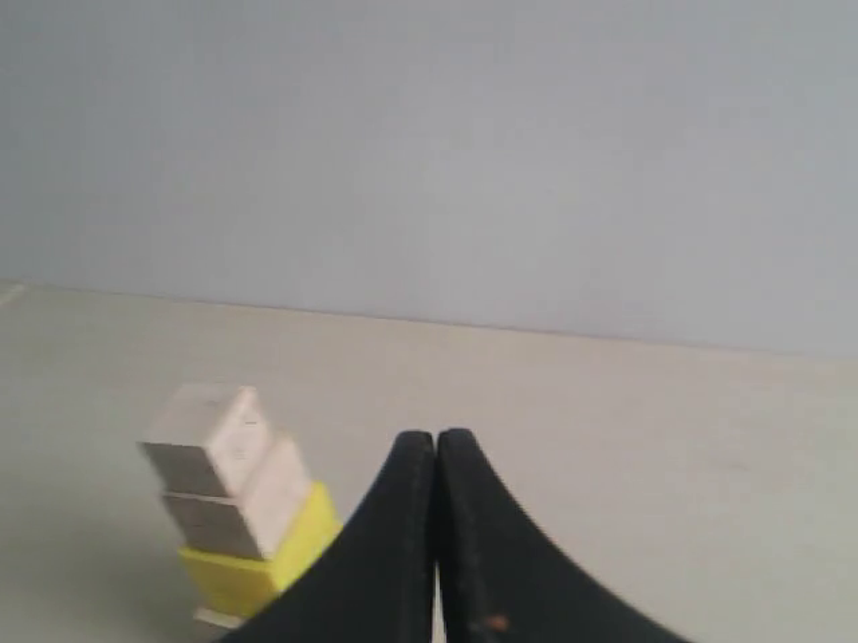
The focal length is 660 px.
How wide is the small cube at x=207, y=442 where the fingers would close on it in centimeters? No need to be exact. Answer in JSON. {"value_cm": 6}
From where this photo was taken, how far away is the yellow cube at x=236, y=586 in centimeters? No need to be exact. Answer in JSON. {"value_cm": 37}
